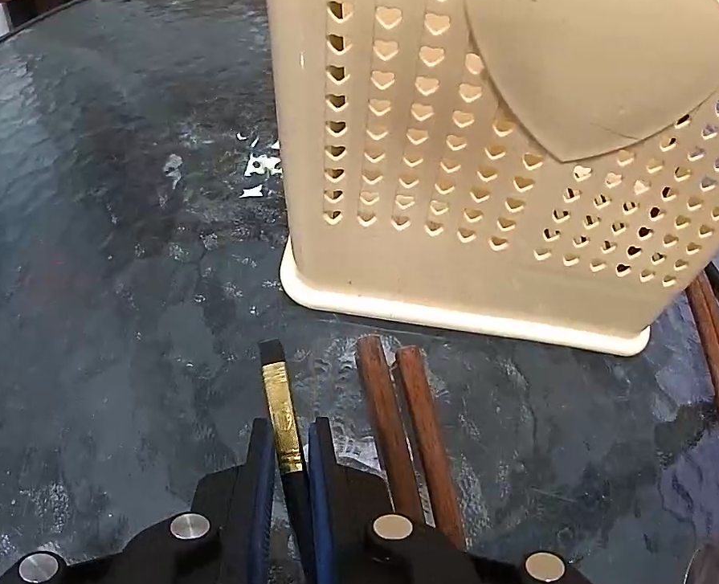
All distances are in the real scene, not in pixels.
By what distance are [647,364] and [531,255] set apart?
2.97 inches

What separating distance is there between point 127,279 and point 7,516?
3.57 inches

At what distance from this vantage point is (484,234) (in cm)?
12.5

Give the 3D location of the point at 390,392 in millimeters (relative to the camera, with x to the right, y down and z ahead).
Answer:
(9, 29, 140)

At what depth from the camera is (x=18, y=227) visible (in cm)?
17.1

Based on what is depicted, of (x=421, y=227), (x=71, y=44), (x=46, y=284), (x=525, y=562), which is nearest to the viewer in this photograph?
(x=525, y=562)

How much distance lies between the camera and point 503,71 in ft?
0.28

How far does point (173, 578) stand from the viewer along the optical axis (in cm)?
6.2

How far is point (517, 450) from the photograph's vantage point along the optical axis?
0.14 metres

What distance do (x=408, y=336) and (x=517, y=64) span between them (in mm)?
92

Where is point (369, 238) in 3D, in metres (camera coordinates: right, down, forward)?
(0.003, -0.014, 0.132)

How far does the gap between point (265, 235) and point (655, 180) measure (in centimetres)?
13.0

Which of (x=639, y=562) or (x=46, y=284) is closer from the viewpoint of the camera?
(x=639, y=562)

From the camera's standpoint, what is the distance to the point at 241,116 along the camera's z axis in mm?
224

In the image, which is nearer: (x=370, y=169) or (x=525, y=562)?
(x=525, y=562)

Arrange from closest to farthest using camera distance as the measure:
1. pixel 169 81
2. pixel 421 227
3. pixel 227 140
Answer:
pixel 421 227, pixel 227 140, pixel 169 81

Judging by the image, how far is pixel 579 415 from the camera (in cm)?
14.4

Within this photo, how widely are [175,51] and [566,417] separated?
0.29m

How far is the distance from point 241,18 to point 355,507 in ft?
1.09

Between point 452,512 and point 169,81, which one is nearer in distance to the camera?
point 452,512

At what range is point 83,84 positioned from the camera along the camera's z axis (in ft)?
0.80

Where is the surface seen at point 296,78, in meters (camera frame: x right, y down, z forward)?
(-0.012, -0.044, 0.095)

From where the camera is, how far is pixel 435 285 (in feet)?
0.47
